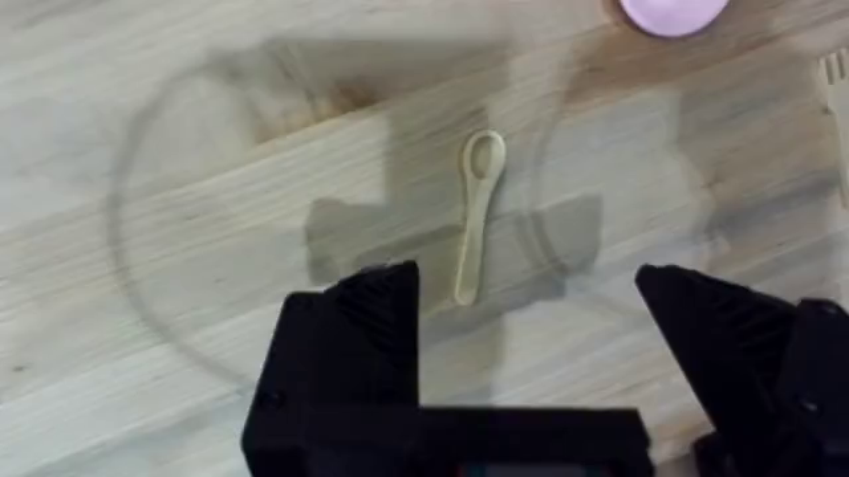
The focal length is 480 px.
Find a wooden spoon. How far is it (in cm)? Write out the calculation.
Position in the image: (476, 213)
Edge pixels: (476, 297), (484, 130)
Size in pixels = sqrt((484 - 476)**2 + (297 - 130)**2) = 167 px
True size ~ 10.6 cm
Distance = focal length * true size / size in pixels = 480 * 10.6 / 167 = 30.5 cm
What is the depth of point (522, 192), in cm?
30.6
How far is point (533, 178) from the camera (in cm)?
30.5
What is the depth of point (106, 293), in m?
0.28
